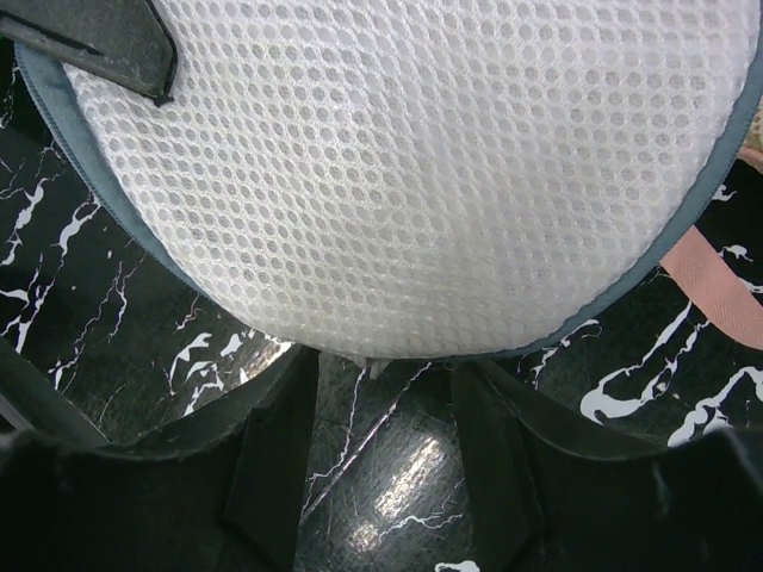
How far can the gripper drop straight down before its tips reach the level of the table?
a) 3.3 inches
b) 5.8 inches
a
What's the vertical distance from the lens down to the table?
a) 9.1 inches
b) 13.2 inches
a
